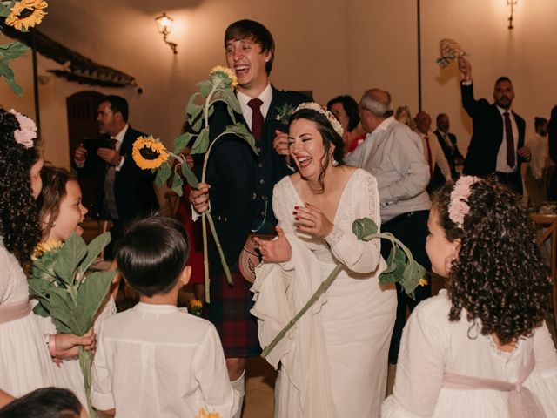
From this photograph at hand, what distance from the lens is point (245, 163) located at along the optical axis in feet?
10.1

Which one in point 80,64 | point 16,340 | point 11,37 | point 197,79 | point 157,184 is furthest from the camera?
point 197,79

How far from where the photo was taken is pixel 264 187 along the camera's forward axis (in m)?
3.12

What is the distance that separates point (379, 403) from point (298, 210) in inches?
40.4

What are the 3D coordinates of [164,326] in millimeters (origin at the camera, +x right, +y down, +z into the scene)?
(-327, 340, 1837)

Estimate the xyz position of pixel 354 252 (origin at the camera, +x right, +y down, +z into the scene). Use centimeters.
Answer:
(31, 17, 256)

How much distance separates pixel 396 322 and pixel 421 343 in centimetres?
284

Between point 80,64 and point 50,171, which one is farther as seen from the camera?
point 80,64

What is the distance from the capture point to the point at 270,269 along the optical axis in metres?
2.80

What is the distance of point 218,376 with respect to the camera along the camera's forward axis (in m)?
1.83

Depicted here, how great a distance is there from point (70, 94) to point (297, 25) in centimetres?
433

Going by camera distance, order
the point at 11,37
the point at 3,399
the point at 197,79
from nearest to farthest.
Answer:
the point at 3,399 < the point at 11,37 < the point at 197,79

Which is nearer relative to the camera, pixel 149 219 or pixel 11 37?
pixel 149 219

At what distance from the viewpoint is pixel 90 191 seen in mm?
11406

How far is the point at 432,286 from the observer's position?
5980mm

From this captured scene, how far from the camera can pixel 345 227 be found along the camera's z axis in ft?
9.29

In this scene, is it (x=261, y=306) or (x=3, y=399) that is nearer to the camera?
(x=3, y=399)

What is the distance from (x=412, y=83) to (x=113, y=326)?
10389 millimetres

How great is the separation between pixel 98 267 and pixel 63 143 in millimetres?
7456

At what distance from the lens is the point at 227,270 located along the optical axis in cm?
284

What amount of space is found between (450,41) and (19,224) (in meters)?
8.40

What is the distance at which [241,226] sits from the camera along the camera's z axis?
3021 mm

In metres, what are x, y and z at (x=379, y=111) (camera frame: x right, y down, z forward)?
(0.76, -0.73, 4.80)
